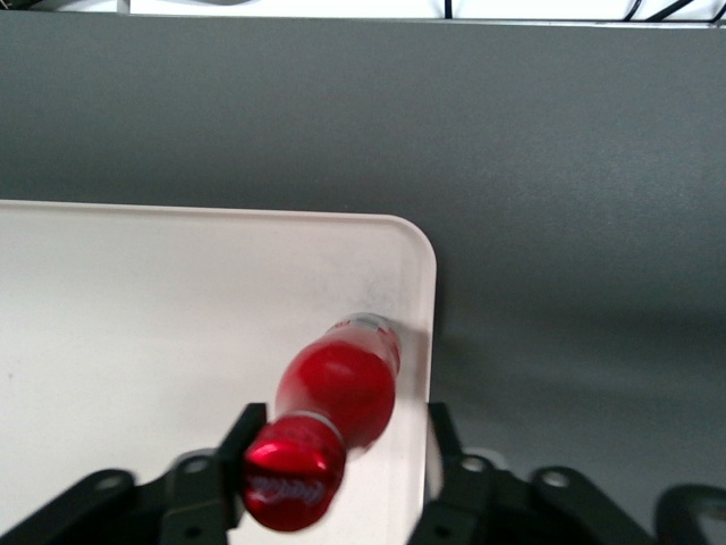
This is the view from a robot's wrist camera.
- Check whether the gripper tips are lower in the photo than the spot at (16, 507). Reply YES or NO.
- NO
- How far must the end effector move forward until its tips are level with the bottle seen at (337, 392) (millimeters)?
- 13 mm
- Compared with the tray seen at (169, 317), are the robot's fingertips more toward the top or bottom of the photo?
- bottom
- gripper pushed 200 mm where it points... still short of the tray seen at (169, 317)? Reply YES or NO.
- NO
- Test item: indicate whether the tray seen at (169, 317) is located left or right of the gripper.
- left
